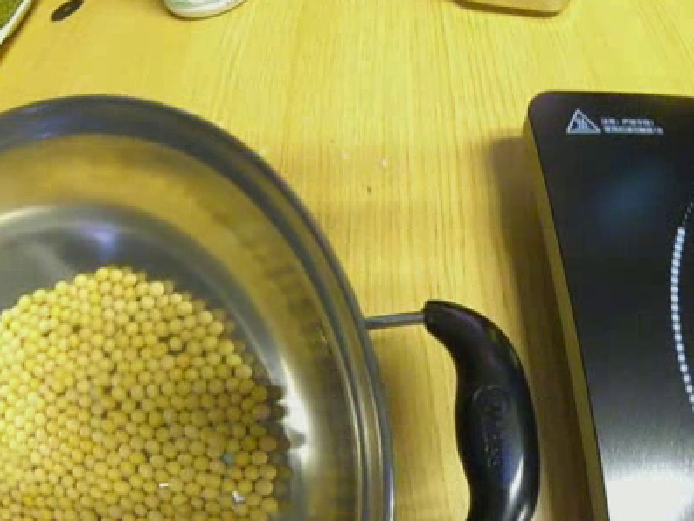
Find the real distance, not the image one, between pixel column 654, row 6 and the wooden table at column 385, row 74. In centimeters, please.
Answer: 21.9 cm
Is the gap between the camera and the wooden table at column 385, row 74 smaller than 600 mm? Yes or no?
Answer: yes
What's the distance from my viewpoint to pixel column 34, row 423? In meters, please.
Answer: 0.229 m
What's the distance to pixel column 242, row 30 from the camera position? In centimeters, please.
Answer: 33.8 cm
